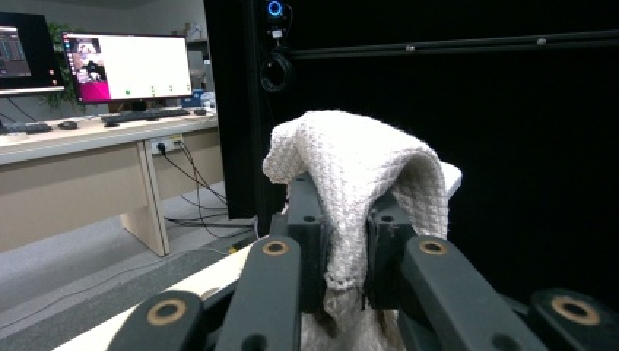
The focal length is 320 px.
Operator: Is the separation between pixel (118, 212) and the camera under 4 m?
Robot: Yes
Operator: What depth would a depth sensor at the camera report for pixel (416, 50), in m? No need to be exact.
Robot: Depth: 1.1 m.
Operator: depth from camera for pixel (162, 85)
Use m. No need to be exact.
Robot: The depth is 1.9 m.
